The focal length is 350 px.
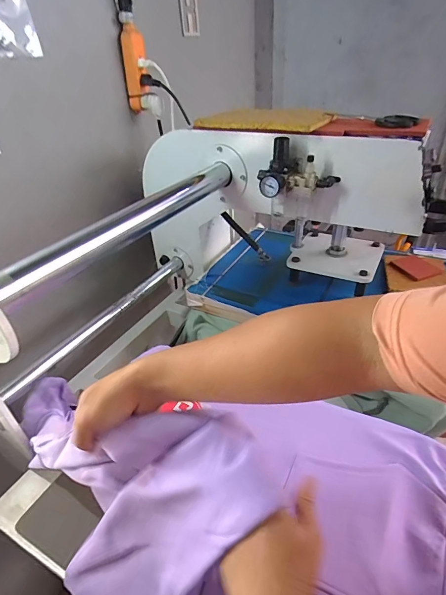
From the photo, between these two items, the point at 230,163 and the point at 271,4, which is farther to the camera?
the point at 271,4

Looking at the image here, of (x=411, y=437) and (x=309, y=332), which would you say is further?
(x=411, y=437)

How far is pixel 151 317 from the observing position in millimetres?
1059

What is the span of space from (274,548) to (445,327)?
8.67 inches

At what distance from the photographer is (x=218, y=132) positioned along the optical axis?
0.735 meters

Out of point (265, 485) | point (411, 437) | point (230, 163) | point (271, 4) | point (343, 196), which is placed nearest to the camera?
point (265, 485)

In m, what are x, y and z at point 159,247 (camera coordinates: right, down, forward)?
(-0.177, -0.138, 0.998)

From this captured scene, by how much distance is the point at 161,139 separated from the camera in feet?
2.656

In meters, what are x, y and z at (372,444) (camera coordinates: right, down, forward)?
(0.235, 0.230, 0.535)

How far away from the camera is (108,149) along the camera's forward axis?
0.908 metres

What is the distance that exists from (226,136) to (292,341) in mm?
577

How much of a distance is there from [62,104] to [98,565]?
85.2 centimetres

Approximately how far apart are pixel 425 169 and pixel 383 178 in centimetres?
6.6

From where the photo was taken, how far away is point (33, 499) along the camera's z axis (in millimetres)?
514

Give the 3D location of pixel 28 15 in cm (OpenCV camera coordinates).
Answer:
(-36.1, -52.4, 68.4)

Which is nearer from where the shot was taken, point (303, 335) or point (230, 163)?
point (303, 335)

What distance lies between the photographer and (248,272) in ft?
2.991

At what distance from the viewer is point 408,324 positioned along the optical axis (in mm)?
251

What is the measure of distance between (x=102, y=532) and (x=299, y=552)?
24.3 centimetres

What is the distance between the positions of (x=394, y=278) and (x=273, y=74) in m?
1.315

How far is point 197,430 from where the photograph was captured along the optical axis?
369mm

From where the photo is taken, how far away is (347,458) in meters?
0.519

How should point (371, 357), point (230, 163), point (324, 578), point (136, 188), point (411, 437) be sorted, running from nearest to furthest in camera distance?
point (371, 357) < point (324, 578) < point (411, 437) < point (230, 163) < point (136, 188)
